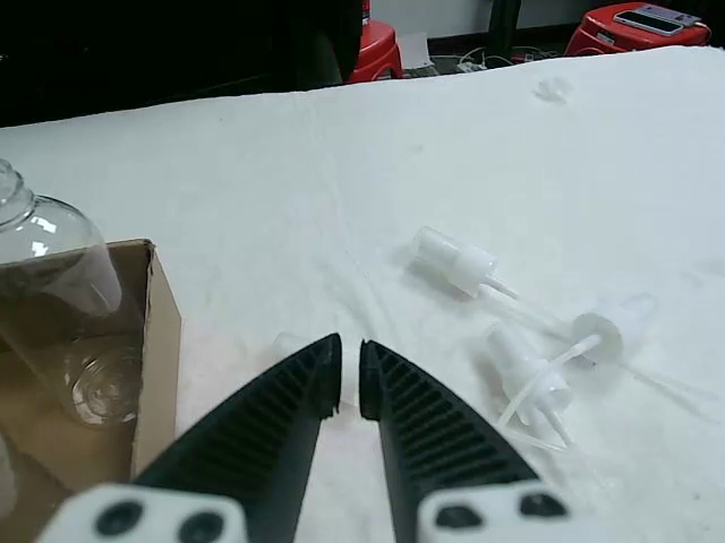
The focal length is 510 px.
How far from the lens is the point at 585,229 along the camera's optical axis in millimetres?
290

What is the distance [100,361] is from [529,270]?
0.665 feet

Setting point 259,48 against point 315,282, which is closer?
point 315,282

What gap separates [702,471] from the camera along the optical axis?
0.193 m

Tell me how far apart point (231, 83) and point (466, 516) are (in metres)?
0.574

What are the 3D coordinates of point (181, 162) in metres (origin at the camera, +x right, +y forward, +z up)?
(-0.126, 0.339, 0.073)

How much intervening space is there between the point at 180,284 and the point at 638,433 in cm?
22.1

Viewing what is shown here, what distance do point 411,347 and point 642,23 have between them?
137.7 cm

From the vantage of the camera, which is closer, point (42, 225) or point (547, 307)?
point (42, 225)

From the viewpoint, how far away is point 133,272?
0.214m

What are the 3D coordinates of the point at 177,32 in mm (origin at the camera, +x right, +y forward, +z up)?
(-189, 496, 232)

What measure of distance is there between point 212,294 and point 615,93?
33.9 cm

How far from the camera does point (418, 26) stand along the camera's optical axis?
188.6cm

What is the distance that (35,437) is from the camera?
203 mm

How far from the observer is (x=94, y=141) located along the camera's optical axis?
14.00 inches

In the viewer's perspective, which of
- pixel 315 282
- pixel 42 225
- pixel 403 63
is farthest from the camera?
pixel 403 63

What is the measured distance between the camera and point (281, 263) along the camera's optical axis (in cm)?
27.4

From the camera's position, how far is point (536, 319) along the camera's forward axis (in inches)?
9.69

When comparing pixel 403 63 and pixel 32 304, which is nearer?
pixel 32 304

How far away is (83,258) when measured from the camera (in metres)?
0.160

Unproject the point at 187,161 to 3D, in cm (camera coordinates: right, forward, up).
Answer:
(-12.3, 34.0, 7.3)

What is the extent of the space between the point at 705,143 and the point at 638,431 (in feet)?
0.798

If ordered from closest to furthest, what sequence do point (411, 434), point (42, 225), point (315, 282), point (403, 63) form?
point (411, 434), point (42, 225), point (315, 282), point (403, 63)
